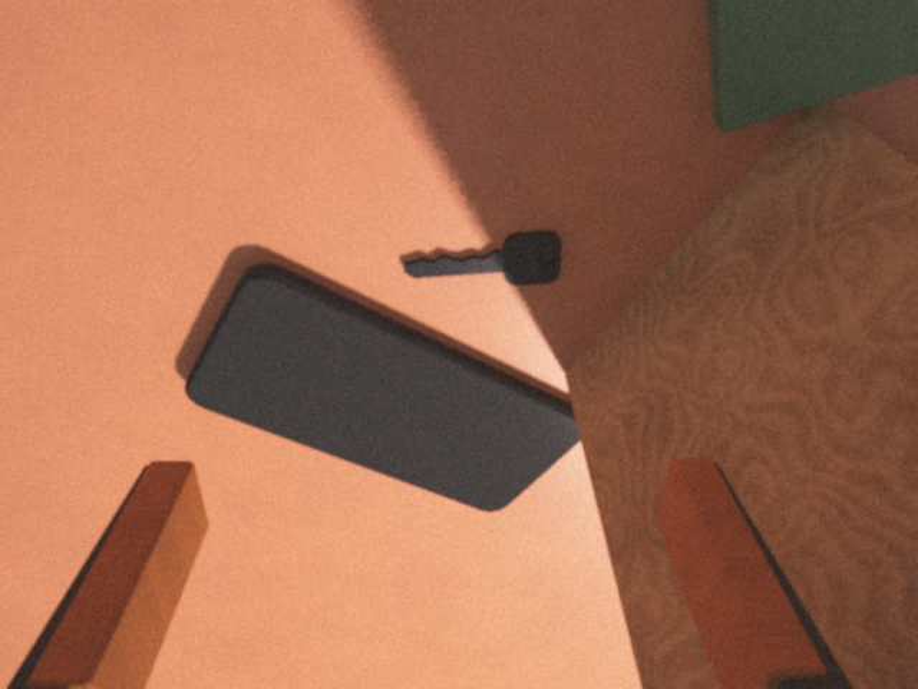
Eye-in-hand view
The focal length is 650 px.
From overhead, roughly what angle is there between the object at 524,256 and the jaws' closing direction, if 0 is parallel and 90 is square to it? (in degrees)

4

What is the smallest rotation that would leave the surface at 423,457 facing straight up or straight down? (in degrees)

0

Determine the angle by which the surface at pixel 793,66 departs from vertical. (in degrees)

90

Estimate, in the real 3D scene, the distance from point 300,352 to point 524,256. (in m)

0.086

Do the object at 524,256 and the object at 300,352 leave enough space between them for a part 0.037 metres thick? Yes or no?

no

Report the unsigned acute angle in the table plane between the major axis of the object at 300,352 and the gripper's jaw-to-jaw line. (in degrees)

32

